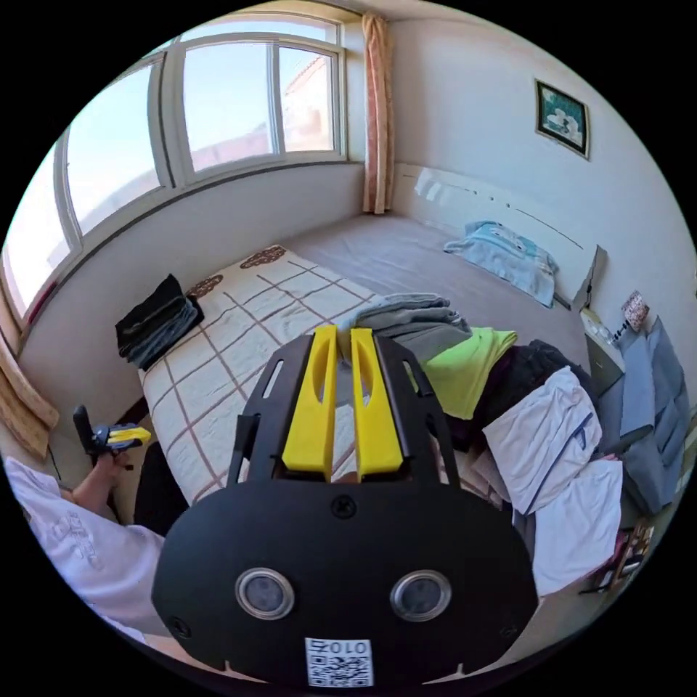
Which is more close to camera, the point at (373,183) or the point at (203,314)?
The point at (203,314)
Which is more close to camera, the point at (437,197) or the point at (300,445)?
The point at (300,445)
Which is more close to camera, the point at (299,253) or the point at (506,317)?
The point at (506,317)
